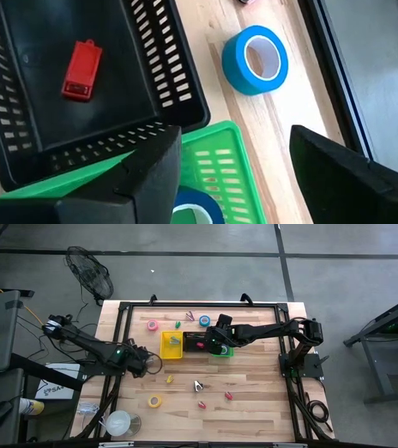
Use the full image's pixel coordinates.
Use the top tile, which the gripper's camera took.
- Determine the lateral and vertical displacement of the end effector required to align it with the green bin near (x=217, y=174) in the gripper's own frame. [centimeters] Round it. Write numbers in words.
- Left one centimetre, then down eight centimetres
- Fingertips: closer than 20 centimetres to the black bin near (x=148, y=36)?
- Yep
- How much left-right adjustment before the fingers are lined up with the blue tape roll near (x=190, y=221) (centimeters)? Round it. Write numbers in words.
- Left three centimetres
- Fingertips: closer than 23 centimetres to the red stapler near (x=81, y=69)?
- Yep
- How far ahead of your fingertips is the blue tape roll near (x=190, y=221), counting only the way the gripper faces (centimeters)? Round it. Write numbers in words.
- Seven centimetres
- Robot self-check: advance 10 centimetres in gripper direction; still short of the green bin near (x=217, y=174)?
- Nope
